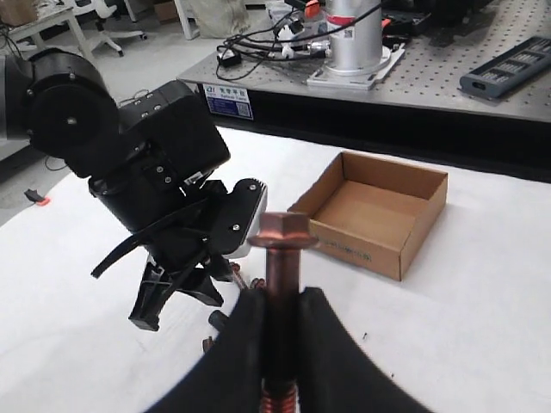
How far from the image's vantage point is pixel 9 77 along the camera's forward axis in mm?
265

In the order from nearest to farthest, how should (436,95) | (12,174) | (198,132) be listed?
(198,132) < (436,95) < (12,174)

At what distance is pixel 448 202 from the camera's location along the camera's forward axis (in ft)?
1.84

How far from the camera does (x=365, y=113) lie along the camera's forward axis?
0.72 metres

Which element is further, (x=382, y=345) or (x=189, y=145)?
(x=382, y=345)

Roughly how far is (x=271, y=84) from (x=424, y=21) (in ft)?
1.19

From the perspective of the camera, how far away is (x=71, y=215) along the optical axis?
0.69 meters

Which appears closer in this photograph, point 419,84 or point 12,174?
point 419,84

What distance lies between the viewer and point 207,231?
340 millimetres

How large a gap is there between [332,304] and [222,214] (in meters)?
0.19

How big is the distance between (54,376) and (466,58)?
79.6cm

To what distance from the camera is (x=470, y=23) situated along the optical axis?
0.90 m

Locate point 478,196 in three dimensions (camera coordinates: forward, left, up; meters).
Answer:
(0.560, -0.262, -0.012)

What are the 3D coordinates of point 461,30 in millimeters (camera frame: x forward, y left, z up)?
(878, -376, 325)

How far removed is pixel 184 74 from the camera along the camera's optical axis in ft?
3.07

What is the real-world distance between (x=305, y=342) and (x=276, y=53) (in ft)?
2.81

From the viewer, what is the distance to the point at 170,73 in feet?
10.03
